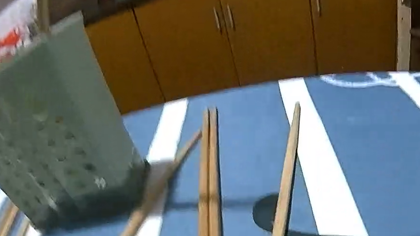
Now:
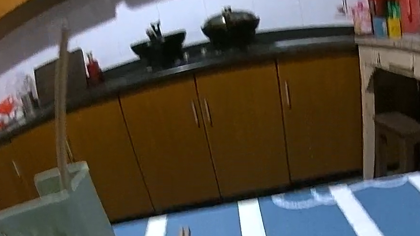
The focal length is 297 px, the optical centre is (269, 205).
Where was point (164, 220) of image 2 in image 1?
[183, 102]
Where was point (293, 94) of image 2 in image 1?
[324, 0]
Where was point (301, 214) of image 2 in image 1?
[358, 94]
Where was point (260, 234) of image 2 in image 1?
[311, 113]
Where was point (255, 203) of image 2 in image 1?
[300, 82]
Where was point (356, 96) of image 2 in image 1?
[391, 9]
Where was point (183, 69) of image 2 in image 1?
out of view
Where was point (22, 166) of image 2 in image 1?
hidden
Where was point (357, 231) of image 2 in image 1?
out of view
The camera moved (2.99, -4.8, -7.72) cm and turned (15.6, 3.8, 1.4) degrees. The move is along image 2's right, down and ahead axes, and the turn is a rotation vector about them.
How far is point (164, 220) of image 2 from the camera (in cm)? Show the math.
In image 1: (183, 102)
Lens distortion: too large to triangulate
Estimated depth ~ 41.1 cm
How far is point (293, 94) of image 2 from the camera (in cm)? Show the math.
In image 1: (324, 0)
Lens distortion: too large to triangulate
Estimated depth ~ 135.1 cm
